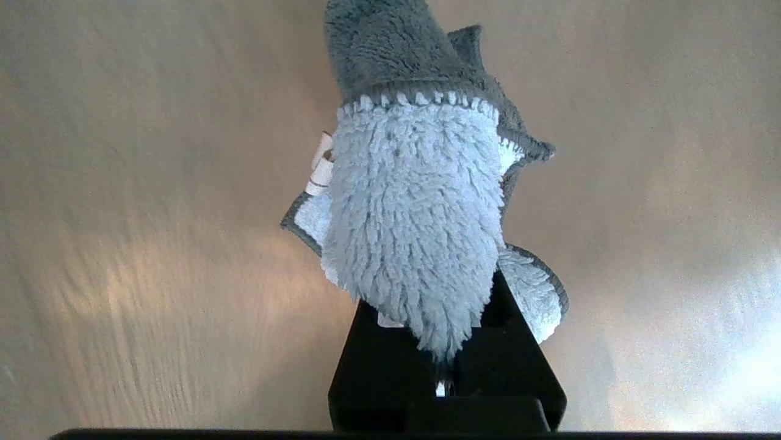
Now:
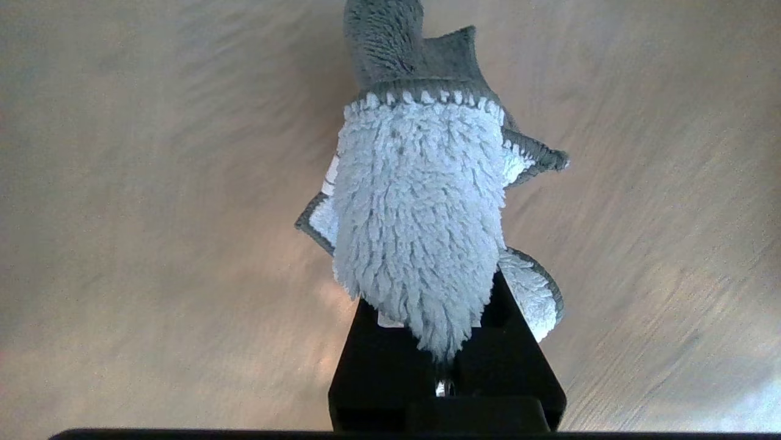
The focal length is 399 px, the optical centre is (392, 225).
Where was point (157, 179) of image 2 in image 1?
[170, 25]
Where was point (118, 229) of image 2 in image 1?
[139, 81]
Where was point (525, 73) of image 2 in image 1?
out of view
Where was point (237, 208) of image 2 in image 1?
[249, 58]
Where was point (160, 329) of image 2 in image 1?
[188, 186]
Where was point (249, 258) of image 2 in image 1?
[265, 113]
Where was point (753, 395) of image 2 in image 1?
[756, 269]
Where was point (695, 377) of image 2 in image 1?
[700, 250]
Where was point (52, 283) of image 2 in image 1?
[86, 137]
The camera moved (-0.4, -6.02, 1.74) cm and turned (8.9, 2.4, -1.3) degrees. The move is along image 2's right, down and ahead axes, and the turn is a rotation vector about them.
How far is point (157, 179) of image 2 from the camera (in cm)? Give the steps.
In image 1: (170, 25)
Lens distortion: small
Corrected for the turn = (170, 25) rotated by (-8.9, -2.4, 1.3) degrees = (166, 89)
Shift in y = 89 - 179 = -90 px
Pixels from centre = 89 - 225 = -136 px
Depth = (focal length × move down - pixels from centre × move ahead) / shift = (399 × (-6.02) - (-136) × 1.74) / (-90) = (-2401.98 - (-236.64)) / (-90) = -2165.34 / (-90) = 24.1 cm
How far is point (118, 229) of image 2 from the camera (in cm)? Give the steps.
In image 1: (139, 81)
Lens distortion: small
Corrected for the turn = (139, 81) rotated by (-8.9, -2.4, 1.3) degrees = (129, 139)
Shift in y = 139 - 229 = -90 px
Pixels from centre = 139 - 225 = -86 px
Depth = (focal length × move down - pixels from centre × move ahead) / shift = (399 × (-6.02) - (-86) × 1.74) / (-90) = (-2401.98 - (-149.64)) / (-90) = -2252.34 / (-90) = 25.0 cm
